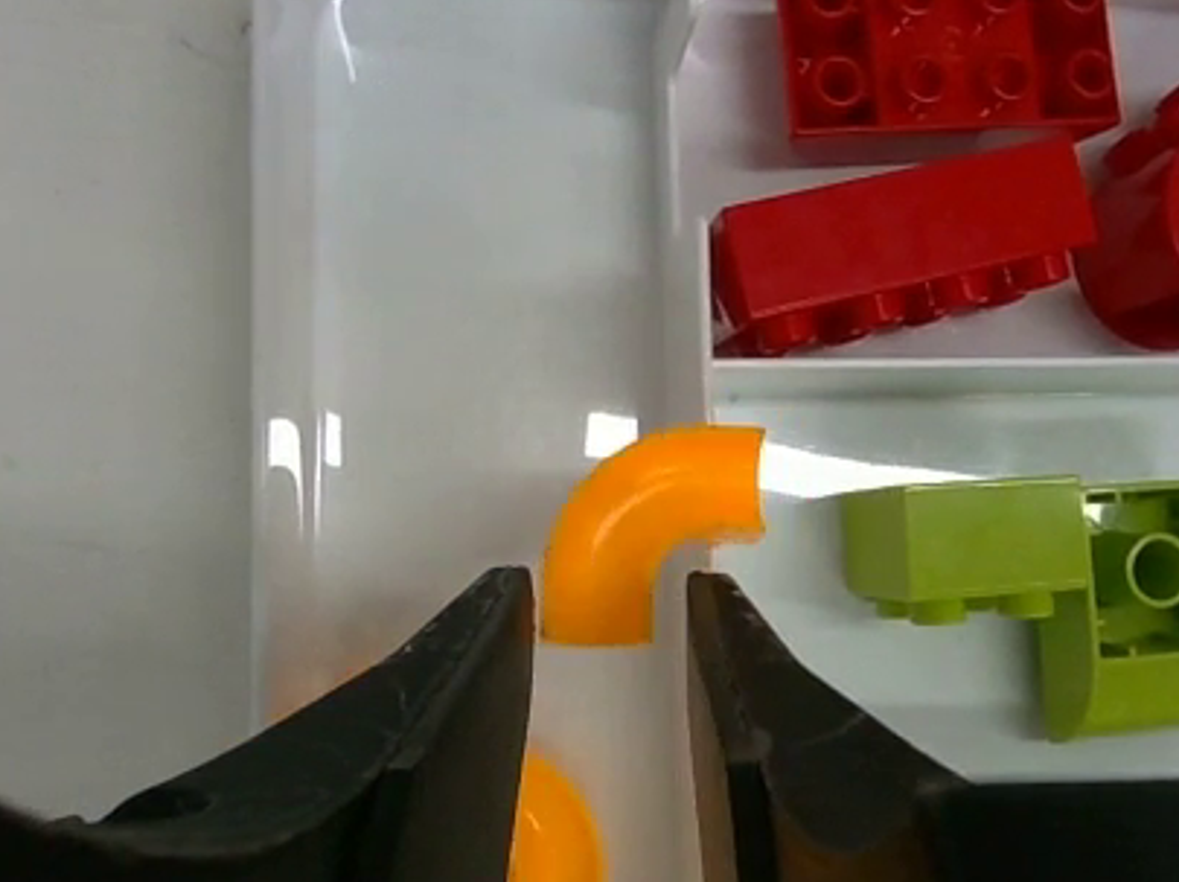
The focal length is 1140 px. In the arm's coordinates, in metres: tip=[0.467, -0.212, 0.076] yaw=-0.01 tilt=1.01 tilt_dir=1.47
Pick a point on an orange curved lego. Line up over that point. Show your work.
Orange curved lego: at (682, 484)
Where the gripper would land: (622, 597)
Offset right in the picture ≈ 0.008 m
Offset up in the picture ≈ 0.014 m
Picture right, in the arm's axes = (cos(yaw), sin(yaw)) = (cos(-0.01), sin(-0.01)) = (1.000, -0.010)
Picture up, in the arm's axes = (-sin(yaw), cos(yaw)) = (0.010, 1.000)
Move = offset right * picture right + offset up * picture up = 0.008 * (1.000, -0.010) + 0.014 * (0.010, 1.000) = (0.008, 0.014) m
Target = tip + move = (0.467, -0.212) + (0.008, 0.014) = (0.475, -0.198) m
Distance to move = sqrt(0.008^2 + 0.014^2) = 0.016 m
Lined up already (within 0.02 m)? 0.016 < 0.02, so yes
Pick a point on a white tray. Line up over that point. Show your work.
White tray: at (516, 62)
Where the gripper would land: (622, 597)
Offset right in the picture ≈ -0.014 m
Offset up in the picture ≈ 0.100 m
Picture right, in the arm's axes = (cos(yaw), sin(yaw)) = (cos(-0.01), sin(-0.01)) = (1.000, -0.010)
Picture up, in the arm's axes = (-sin(yaw), cos(yaw)) = (0.010, 1.000)
Move = offset right * picture right + offset up * picture up = -0.014 * (1.000, -0.010) + 0.100 * (0.010, 1.000) = (-0.013, 0.100) m
Target = tip + move = (0.467, -0.212) + (-0.013, 0.100) = (0.454, -0.112) m
Distance to move = sqrt((-0.013)^2 + 0.100^2) = 0.101 m
Lined up already (within 0.02 m)? 0.101 >= 0.02, so no
